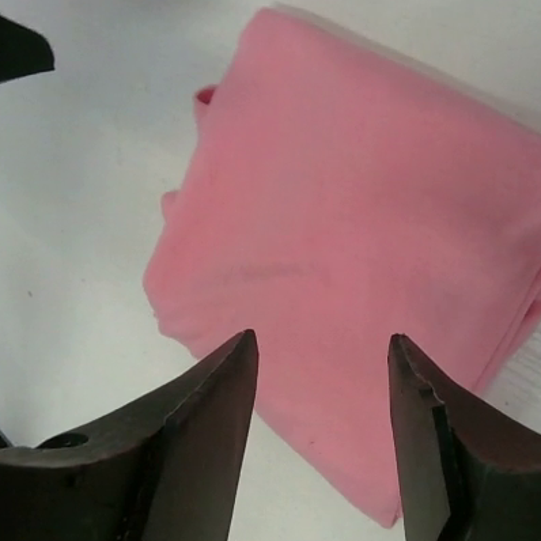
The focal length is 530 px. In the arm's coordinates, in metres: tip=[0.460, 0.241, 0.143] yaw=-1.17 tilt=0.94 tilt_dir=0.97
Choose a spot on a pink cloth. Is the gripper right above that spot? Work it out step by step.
Pink cloth: pixel (358, 204)
Going straight down, the gripper lands at: (465, 301)
Gap right in the picture ~ -0.053 m
Gap up in the picture ~ 0.041 m
Picture right, in the arm's axes = (cos(yaw), sin(yaw)) = (cos(-1.17), sin(-1.17)) = (0.390, -0.921)
Picture up, in the arm's axes = (-sin(yaw), cos(yaw)) = (0.921, 0.390)
Move = gap right * picture right + gap up * picture up = -0.053 * (0.390, -0.921) + 0.041 * (0.921, 0.390) = (0.017, 0.065) m
New position = tip + move = (0.460, 0.241) + (0.017, 0.065) = (0.477, 0.306) m
Length of the move = sqrt(0.017**2 + 0.065**2) = 0.067 m
Lined up (within 0.02 m)? 0.067 >= 0.02, so no
